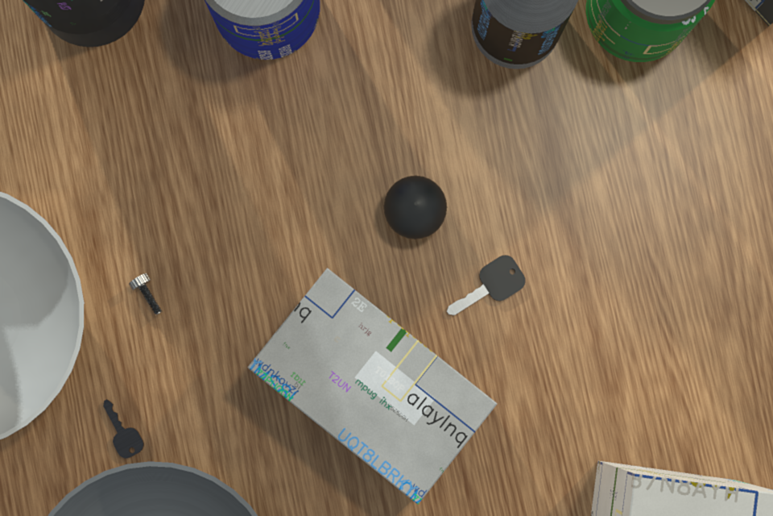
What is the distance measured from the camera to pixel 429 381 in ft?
3.24

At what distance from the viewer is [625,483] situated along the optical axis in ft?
3.04

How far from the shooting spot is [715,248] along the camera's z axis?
1065mm

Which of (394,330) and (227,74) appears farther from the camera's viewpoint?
(227,74)

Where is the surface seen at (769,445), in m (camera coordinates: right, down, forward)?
(0.260, 0.127, 1.054)

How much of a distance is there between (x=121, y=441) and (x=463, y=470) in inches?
9.14

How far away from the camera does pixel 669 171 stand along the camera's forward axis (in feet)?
3.51

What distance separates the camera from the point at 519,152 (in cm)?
107.1

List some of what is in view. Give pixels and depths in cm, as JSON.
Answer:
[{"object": "ball", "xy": [415, 207], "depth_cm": 102.5}, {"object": "key", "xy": [123, 434], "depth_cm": 105.1}]

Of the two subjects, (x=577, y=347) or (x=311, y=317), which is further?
(x=577, y=347)

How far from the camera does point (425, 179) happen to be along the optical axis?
1.04 m

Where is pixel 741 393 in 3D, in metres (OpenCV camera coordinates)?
(0.242, 0.092, 1.057)

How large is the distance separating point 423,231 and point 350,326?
89 mm

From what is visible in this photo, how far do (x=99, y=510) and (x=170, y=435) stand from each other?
0.07 m

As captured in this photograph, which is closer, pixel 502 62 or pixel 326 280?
pixel 326 280

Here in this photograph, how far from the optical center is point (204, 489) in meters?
1.02

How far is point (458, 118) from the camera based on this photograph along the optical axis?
1.07m

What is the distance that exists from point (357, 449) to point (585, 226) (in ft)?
0.74
